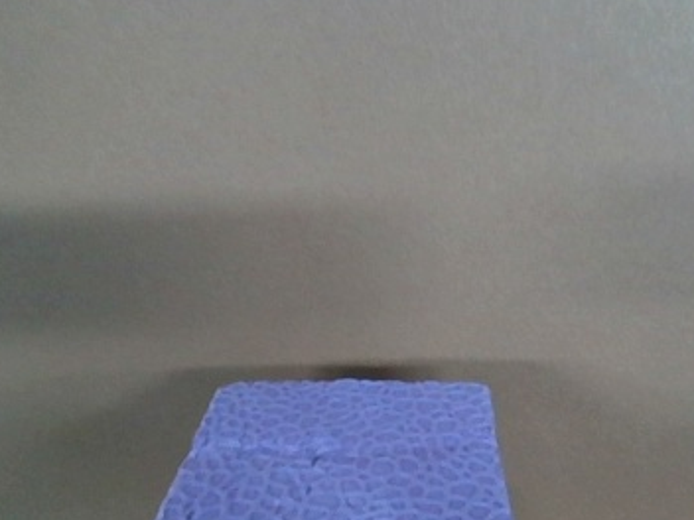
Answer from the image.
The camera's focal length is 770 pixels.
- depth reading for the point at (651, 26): 0.171 metres
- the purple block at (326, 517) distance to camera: 0.120 metres
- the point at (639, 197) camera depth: 0.179 metres
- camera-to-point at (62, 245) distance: 0.193 metres
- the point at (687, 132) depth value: 0.175 metres
